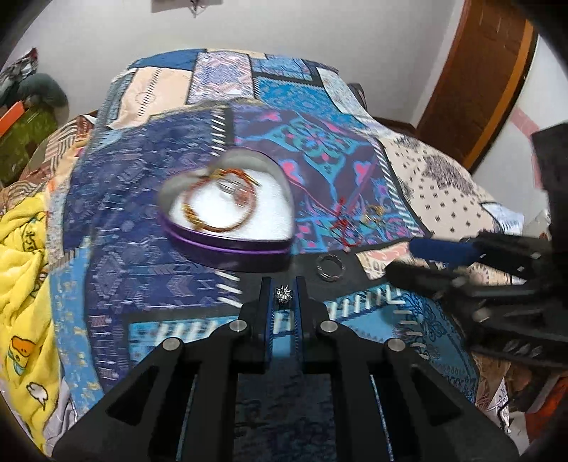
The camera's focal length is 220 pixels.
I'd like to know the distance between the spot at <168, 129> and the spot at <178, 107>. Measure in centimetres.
25.4 centimetres
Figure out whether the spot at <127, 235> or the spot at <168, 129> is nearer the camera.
The spot at <127, 235>
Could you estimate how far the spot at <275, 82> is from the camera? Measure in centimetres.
51.4 centimetres
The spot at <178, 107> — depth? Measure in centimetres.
38.2 centimetres
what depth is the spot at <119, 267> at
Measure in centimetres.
12.1 centimetres
